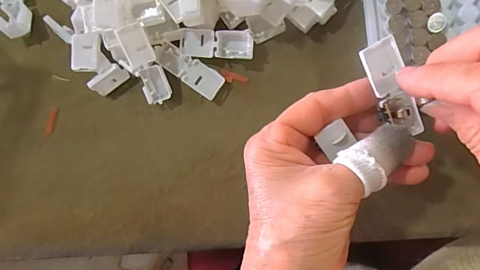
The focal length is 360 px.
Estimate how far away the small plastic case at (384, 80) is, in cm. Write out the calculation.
Opposite edges: (378, 41), (413, 135)
Actual span ≈ 5.5 cm
Span in the image = √((413 − 378)² + (135 − 41)²) = 100 px
Distance = focal length × actual span ÷ span in the image = 360 × 5.5 ÷ 100 = 19.8 cm
